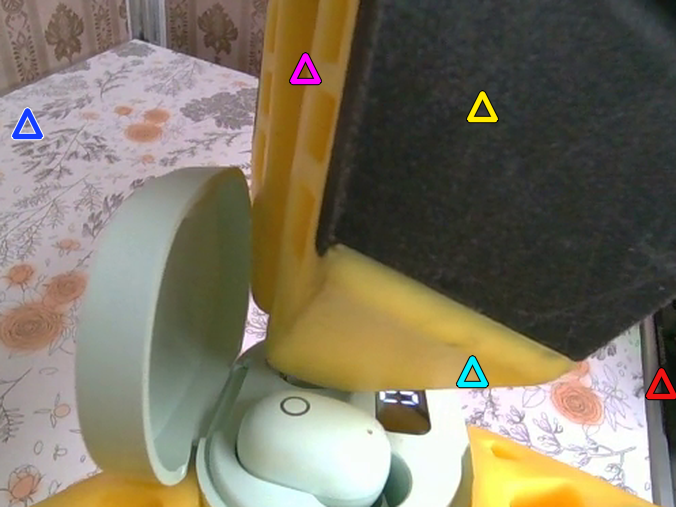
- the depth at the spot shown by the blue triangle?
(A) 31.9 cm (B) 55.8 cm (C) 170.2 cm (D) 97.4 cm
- B
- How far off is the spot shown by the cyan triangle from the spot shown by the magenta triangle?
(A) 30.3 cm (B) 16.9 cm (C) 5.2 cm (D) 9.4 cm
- C
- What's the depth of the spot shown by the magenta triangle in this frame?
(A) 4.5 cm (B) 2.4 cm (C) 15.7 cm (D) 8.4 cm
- D
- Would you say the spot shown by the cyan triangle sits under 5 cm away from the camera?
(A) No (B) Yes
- A
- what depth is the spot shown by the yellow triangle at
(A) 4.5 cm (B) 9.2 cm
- A
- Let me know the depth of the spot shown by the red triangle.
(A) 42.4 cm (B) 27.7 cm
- A
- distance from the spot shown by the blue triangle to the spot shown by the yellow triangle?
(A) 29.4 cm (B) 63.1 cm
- B
